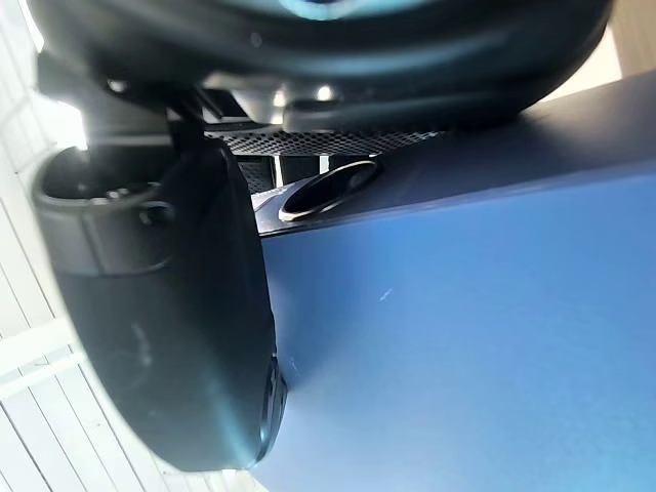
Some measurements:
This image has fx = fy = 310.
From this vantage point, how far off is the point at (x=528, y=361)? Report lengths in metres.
0.07

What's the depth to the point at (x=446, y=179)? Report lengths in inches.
3

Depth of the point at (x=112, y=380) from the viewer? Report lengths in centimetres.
6

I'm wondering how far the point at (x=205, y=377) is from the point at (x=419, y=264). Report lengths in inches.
2

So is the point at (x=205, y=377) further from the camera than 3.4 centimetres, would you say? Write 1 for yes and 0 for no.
1

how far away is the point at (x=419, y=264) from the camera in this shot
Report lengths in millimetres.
70

